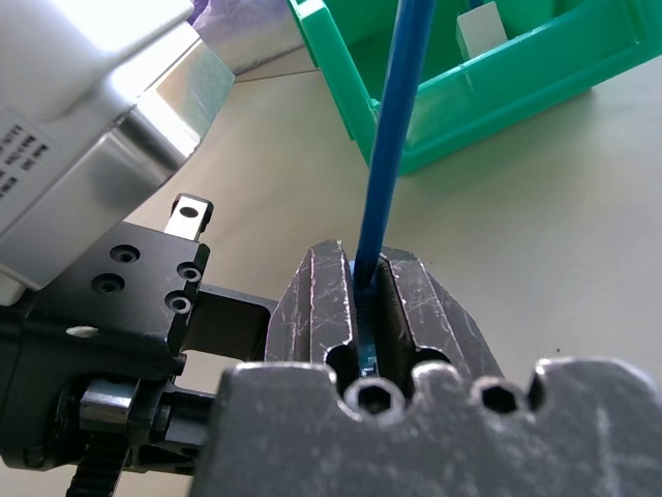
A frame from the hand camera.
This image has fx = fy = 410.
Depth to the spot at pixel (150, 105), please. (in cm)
6.5 centimetres.
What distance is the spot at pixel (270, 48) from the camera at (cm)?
29.0 centimetres.
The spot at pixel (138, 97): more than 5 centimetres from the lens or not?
Yes.
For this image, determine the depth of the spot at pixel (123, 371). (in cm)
8.7 centimetres.
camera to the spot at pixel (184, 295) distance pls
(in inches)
4.0 inches.
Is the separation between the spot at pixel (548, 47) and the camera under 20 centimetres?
Yes.
